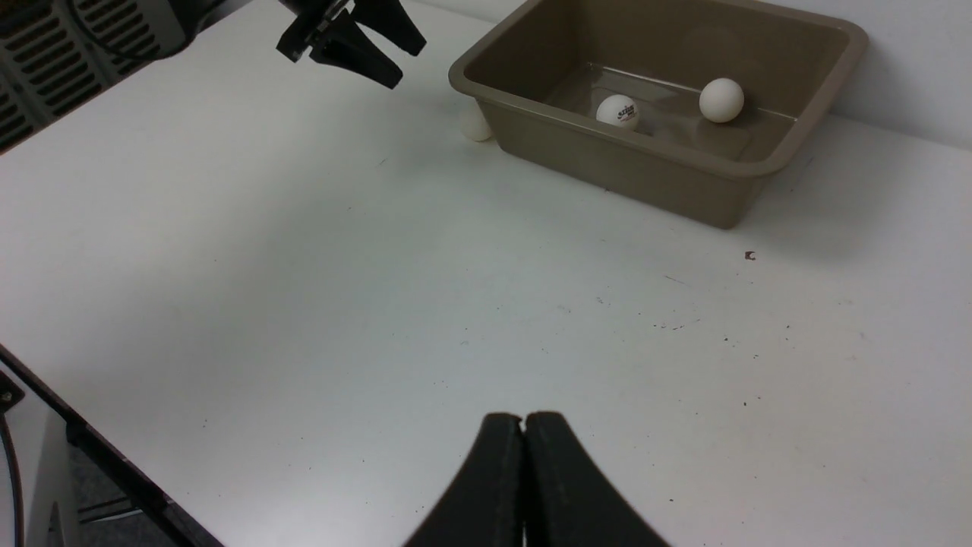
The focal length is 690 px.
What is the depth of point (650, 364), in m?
0.502
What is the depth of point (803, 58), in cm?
62.0
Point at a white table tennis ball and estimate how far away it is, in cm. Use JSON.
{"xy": [720, 99], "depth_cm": 64.2}
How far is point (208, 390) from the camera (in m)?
0.535
